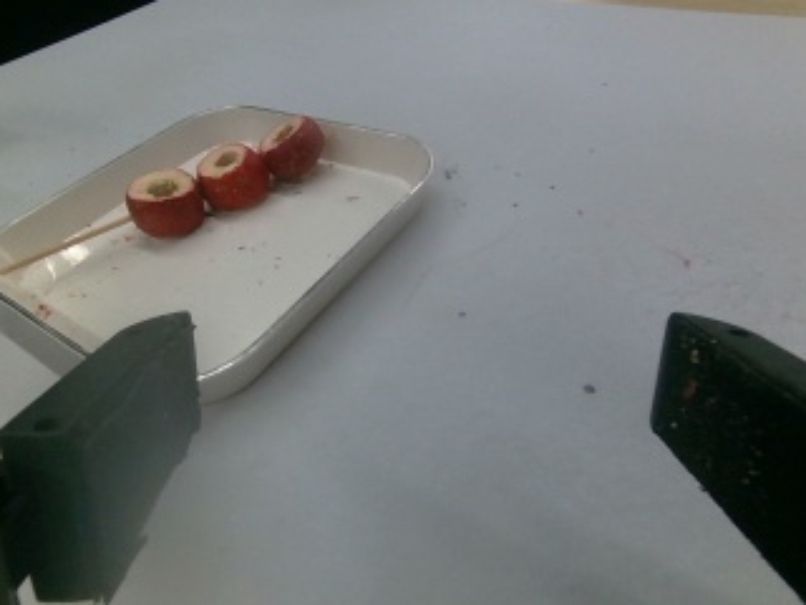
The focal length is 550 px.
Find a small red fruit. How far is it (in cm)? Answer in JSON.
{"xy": [290, 144], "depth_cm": 23.6}
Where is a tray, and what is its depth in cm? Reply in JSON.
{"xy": [270, 258], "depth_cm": 21.2}
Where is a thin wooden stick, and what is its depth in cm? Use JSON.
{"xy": [122, 220], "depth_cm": 24.7}
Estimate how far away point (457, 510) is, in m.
0.13
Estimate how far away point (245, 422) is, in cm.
16.2
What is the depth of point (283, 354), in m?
0.18
